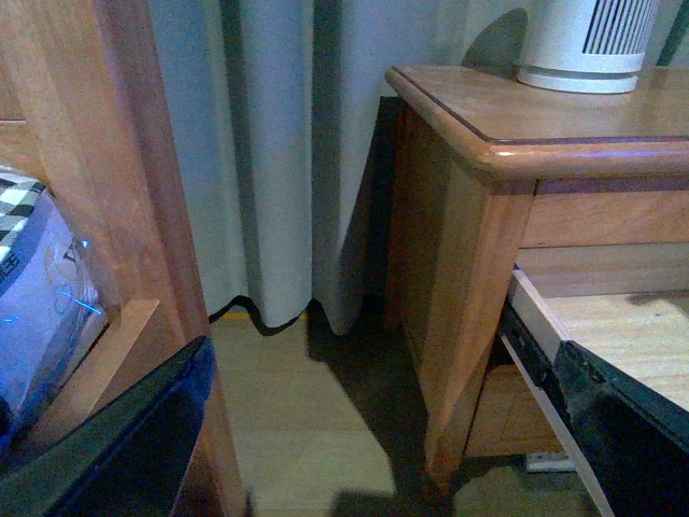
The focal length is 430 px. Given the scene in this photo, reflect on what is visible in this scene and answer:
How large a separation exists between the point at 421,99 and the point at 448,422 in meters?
0.35

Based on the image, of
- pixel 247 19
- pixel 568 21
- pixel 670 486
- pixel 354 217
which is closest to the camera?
pixel 670 486

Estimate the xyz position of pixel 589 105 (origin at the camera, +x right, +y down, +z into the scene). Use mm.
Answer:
(242, -157, 420)

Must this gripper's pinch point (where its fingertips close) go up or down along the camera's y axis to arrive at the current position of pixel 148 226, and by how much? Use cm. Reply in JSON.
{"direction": "up", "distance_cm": 4.8}

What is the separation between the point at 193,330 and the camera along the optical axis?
0.38 metres

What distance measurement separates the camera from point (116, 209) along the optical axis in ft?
0.95

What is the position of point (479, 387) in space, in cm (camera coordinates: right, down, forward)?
(14.0, 12.7, 44.4)

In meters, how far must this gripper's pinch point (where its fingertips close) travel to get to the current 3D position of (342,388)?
0.67

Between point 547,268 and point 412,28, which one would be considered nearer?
point 547,268

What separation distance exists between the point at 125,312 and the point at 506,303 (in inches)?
12.51

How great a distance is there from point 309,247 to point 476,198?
0.51 meters

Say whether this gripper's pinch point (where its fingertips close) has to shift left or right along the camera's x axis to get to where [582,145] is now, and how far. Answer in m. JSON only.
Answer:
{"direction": "right", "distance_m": 0.162}

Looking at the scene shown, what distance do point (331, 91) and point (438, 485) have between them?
576mm

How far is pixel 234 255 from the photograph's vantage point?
33.37 inches

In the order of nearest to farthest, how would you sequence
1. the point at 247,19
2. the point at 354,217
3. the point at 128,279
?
the point at 128,279 → the point at 247,19 → the point at 354,217

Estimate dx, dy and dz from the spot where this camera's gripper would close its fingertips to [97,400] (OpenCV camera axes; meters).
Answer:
(-0.154, 0.058, 0.149)

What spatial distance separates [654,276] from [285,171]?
1.700 ft

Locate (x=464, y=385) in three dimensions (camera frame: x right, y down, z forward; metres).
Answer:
(0.124, 0.124, 0.441)

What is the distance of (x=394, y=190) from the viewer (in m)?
0.70

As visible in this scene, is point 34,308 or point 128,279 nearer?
point 34,308

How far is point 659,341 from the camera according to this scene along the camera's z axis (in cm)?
35.2

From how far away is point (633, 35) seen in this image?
1.486ft

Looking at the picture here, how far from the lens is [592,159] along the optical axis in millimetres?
302

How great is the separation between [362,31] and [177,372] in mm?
604

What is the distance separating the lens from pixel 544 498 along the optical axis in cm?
57.9

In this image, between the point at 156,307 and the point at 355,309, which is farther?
the point at 355,309

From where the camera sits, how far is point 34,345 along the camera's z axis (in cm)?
23.2
